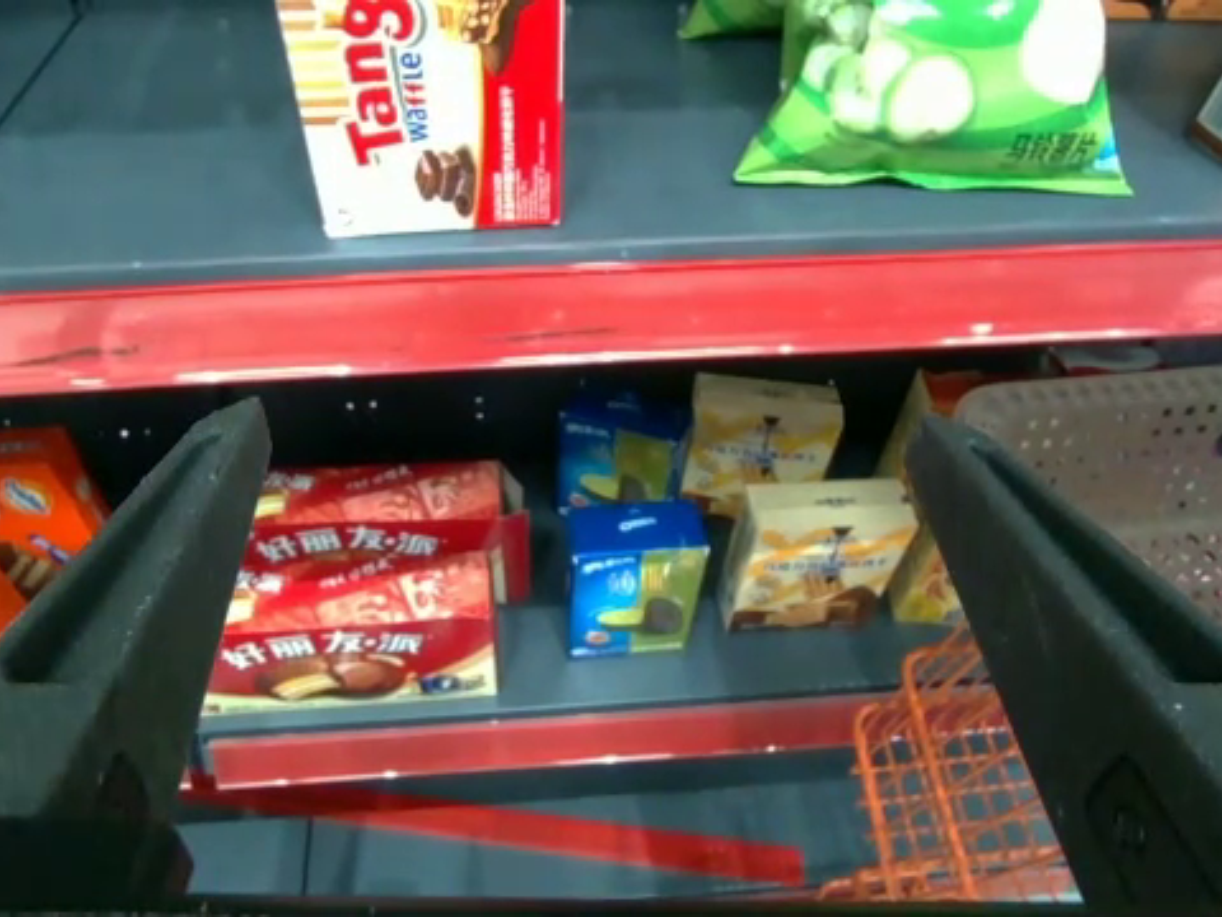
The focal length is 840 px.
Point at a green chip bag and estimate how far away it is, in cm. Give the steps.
Location: (922, 87)
Opposite edges: (785, 87), (1106, 98)
Size in the image = √((1106 - 785)² + (98 - 87)²) = 321 px
Real size ≈ 13.1 cm
Distance from the camera = focal length × real size / size in the image = 840 × 13.1 / 321 = 34.3 cm
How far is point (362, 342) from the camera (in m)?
0.309
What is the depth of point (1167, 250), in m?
0.330
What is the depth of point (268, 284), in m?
0.304
